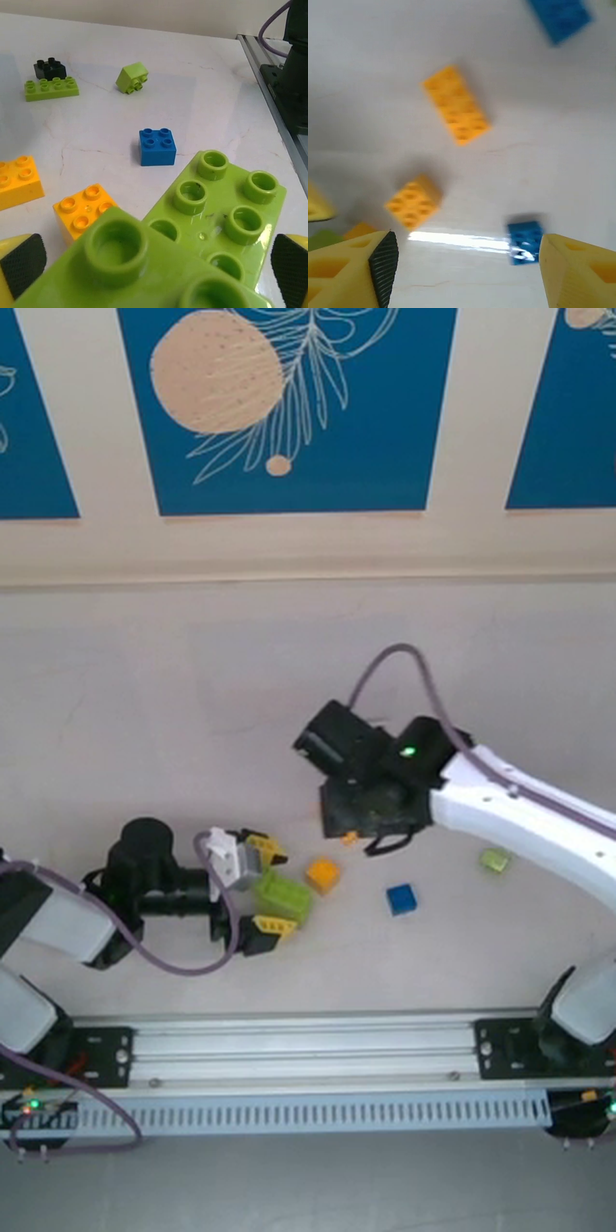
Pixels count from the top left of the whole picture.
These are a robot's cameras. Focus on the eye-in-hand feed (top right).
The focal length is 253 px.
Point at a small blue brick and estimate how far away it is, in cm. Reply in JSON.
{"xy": [525, 239], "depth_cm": 21.9}
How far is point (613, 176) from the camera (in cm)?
23.1
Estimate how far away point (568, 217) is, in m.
0.236
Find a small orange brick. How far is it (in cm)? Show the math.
Pixel: (413, 202)
Edges: (402, 187), (429, 216)
Size in the image = √((429 - 402)² + (216 - 187)²) = 40 px
True size ≈ 3.2 cm
Depth = focal length · true size / size in the image = 253 · 3.2 / 40 = 20.2 cm
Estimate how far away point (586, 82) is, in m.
0.224
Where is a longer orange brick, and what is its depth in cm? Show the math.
Pixel: (454, 104)
Edges: (437, 72), (476, 137)
Size in the image = √((476 - 437)² + (137 - 72)²) = 76 px
True size ≈ 6.3 cm
Depth = focal length · true size / size in the image = 253 · 6.3 / 76 = 21.0 cm
